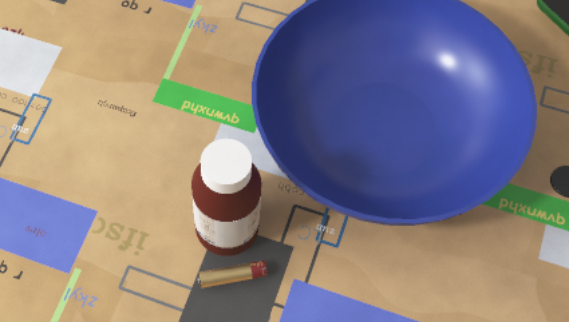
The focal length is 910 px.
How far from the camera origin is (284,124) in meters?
0.64

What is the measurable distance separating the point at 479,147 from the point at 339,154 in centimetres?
9.4

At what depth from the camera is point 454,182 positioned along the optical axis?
2.058 ft

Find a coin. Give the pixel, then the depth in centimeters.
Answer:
(568, 181), 64.4 centimeters

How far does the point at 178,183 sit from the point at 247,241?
0.07m

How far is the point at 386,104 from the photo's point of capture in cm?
66.2

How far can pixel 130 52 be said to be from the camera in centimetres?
67.7

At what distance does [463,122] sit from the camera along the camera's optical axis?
65.4cm

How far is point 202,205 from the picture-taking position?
548 millimetres

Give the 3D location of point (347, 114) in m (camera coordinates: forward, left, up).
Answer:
(0.657, -0.044, 0.033)

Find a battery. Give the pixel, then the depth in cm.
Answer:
(233, 274), 59.2 cm

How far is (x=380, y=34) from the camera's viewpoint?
67.2cm

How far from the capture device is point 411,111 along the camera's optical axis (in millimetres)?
661

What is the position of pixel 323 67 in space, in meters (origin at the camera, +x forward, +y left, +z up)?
(0.666, -0.028, 0.068)

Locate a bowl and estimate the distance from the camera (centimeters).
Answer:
(394,103), 66.3 centimeters

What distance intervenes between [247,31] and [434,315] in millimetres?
250
